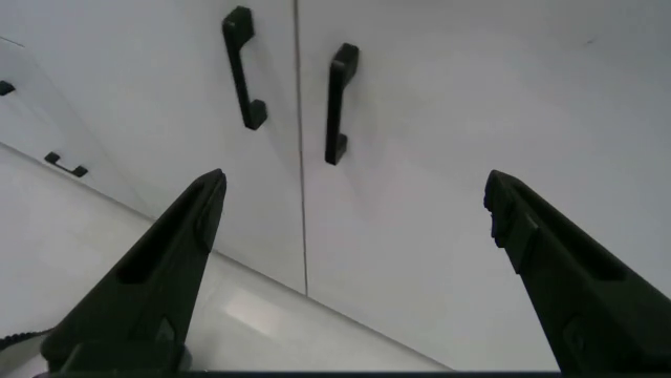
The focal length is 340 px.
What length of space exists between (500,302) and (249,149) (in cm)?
31.6

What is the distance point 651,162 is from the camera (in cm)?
18.4

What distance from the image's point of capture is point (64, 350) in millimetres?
63

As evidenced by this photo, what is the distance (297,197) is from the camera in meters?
0.40

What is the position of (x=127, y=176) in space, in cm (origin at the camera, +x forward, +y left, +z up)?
(63.3, 38.1, 2.7)

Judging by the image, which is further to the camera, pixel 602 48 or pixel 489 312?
pixel 489 312

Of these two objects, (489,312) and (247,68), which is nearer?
(247,68)

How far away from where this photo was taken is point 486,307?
0.39m

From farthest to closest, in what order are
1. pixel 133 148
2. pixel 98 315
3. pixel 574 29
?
pixel 133 148
pixel 574 29
pixel 98 315

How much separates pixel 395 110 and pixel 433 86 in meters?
0.03

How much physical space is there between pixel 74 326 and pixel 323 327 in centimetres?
73.7

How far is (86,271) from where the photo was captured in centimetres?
81.5

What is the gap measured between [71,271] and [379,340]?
0.74 m

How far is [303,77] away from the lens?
0.25m

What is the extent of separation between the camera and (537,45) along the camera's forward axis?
167mm

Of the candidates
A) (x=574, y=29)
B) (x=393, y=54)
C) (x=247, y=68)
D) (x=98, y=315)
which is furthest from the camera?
(x=247, y=68)

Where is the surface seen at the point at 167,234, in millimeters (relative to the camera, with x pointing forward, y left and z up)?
(96, 46, -12)

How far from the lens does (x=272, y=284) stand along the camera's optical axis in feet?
2.63

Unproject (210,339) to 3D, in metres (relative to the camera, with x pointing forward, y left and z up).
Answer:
(0.742, 0.266, -0.322)

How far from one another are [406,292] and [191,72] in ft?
1.20

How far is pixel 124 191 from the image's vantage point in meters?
0.72

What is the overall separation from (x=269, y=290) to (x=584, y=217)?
0.68 metres

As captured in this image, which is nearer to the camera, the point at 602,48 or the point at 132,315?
the point at 132,315
